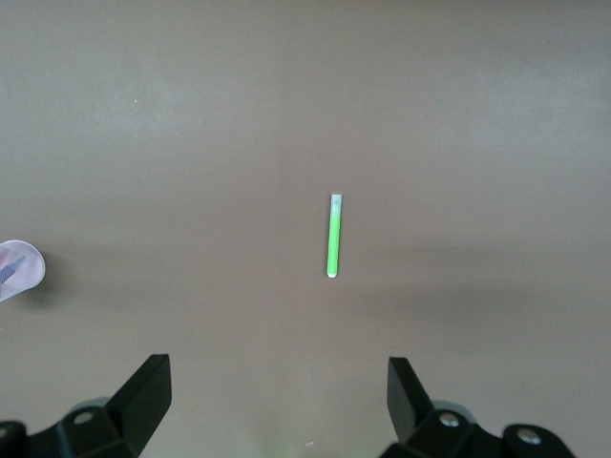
Give the depth of the holder @ column 16, row 271 relative to the camera. Tell me briefly. Somewhere near 536 mm.
Tell me the distance from the viewpoint to the spot at pixel column 54, row 173. Tell me briefly. It's roughly 565 mm from the lens.
At what distance from the camera does the green pen @ column 333, row 237 appear? Tell me briefly. The depth is 583 mm.
Work out whether the spot at pixel column 179, row 378 or the spot at pixel column 52, row 59 is the more distant one. Tell me briefly. The spot at pixel column 179, row 378 is farther.
Using depth, how far is the holder @ column 16, row 271 from the green pen @ column 333, row 237? Tell me briefly. I get 472 mm.
how far away is the spot at pixel column 343, row 310 from the camera in this shot
Tell me briefly. It's about 611 mm away.
